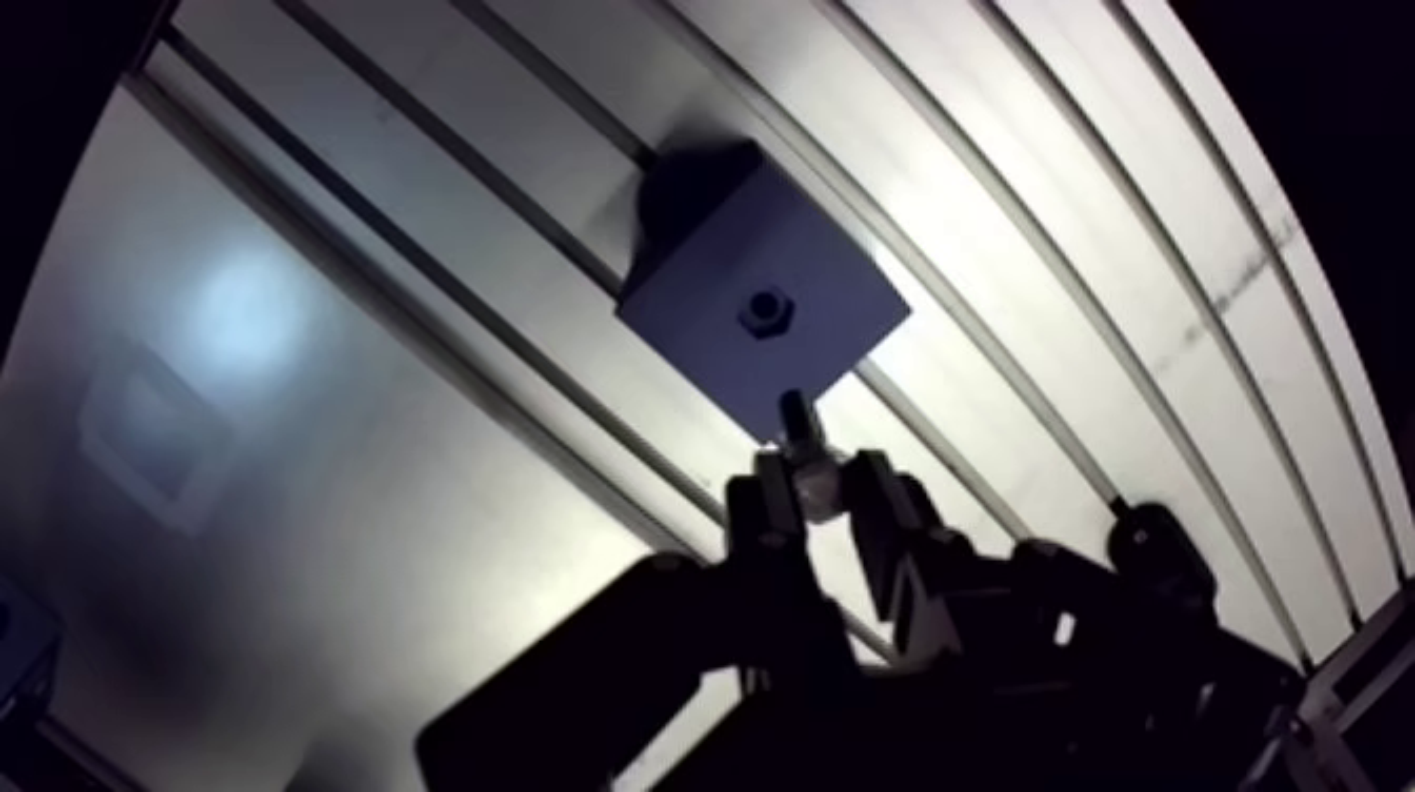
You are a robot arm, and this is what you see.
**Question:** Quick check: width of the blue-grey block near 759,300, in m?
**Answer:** 0.074 meters

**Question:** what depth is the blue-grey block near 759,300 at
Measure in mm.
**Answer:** 282 millimeters

